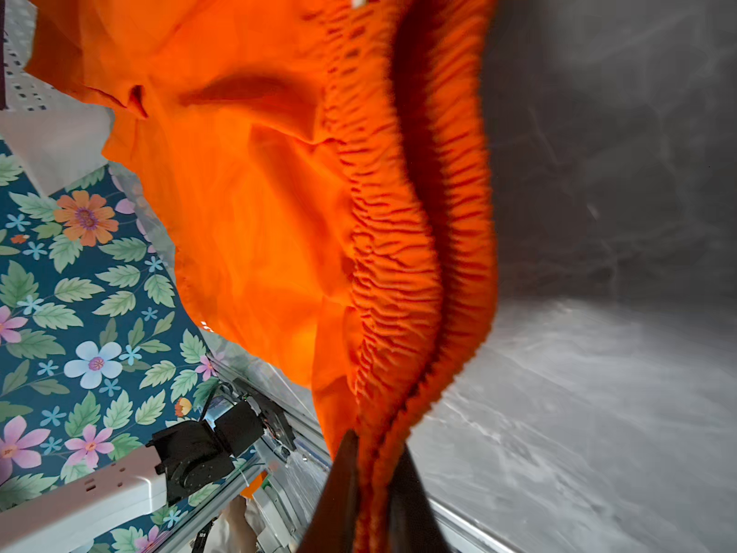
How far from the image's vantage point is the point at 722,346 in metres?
0.07

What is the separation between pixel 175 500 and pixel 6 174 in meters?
0.62

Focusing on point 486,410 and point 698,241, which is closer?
point 698,241

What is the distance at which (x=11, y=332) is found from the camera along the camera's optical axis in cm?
56.3

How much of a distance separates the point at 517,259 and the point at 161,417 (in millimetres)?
841

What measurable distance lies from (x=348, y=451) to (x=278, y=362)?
0.21 metres

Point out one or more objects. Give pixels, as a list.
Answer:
- waistband (391, 268)

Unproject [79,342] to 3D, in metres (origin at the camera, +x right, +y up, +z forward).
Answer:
(-0.571, -0.121, 0.618)

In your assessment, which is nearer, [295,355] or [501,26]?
[501,26]

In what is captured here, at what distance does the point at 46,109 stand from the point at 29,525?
408mm

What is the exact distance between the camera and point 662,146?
67 mm

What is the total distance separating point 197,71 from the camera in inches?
6.68

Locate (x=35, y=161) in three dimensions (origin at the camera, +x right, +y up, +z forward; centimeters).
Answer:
(-37.6, 12.2, 34.8)

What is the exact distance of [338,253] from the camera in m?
0.14

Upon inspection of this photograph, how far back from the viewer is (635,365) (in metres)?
0.09

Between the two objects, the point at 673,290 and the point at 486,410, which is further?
the point at 486,410

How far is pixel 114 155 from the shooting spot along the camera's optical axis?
0.39 meters

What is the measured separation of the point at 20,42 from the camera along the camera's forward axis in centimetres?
33.0
